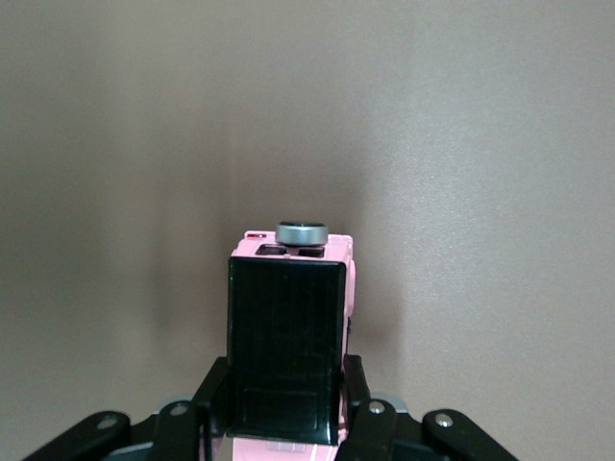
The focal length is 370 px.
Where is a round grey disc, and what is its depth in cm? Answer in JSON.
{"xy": [293, 234], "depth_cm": 13.8}
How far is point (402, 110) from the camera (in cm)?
16.7
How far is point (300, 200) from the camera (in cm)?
17.6
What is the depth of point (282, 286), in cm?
12.7
